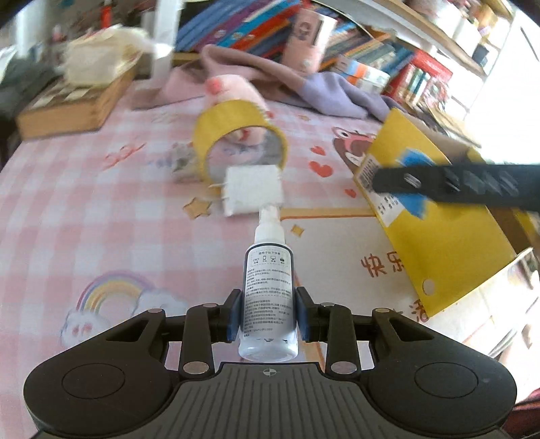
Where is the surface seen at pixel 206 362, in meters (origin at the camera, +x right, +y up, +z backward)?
(-0.018, -0.036, -0.062)

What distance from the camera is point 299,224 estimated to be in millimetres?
251

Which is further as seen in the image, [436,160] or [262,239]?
[436,160]

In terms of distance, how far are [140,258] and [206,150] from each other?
102 mm

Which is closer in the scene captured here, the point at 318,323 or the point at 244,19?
the point at 318,323

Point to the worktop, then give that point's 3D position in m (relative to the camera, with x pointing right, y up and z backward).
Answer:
(84,220), at (-0.171, 0.012, -0.185)

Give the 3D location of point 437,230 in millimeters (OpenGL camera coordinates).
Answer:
(164, 2, -210)

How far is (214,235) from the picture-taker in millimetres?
215

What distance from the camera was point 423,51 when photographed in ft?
1.742

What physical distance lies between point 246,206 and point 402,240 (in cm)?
17.6

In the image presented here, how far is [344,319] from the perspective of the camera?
3.43 inches

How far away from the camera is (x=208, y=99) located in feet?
0.910

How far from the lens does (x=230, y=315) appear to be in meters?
0.102

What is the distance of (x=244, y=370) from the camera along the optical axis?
5.9 centimetres

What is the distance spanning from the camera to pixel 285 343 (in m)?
0.112

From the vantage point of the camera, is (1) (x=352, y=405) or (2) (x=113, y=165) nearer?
(1) (x=352, y=405)

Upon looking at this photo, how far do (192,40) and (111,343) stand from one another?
0.598 m

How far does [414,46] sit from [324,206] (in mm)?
726
